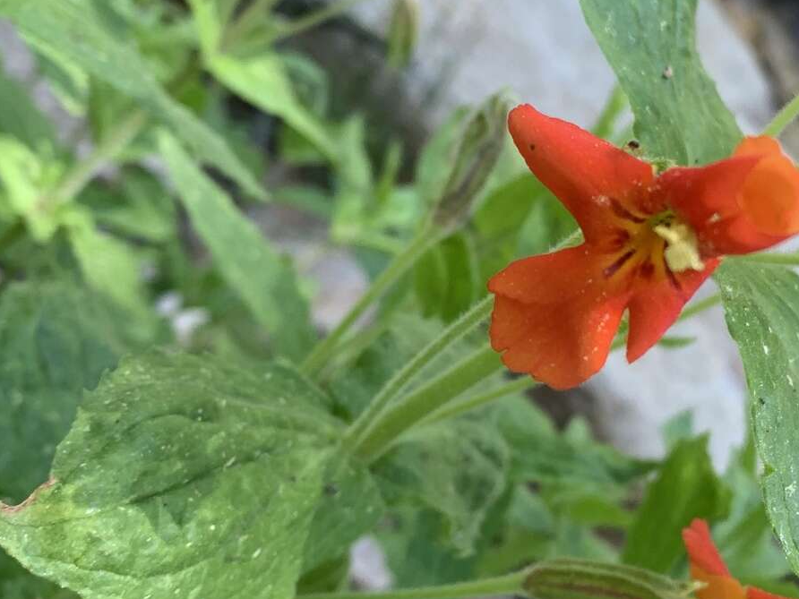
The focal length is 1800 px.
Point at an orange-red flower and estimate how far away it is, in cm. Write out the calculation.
Location: (632, 245)
Edges: (490, 326), (783, 153)
Apparent size = √((783 − 490)² + (326 − 153)²) = 340 px
Physical size ≈ 4.0 cm
Distance = focal length × physical size / apparent size = 1800 × 4.0 / 340 = 21.2 cm
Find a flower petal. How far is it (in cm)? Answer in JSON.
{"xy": [741, 199], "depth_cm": 19.8}
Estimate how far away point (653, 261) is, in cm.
21.3
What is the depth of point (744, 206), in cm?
19.8
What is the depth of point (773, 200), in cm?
19.6
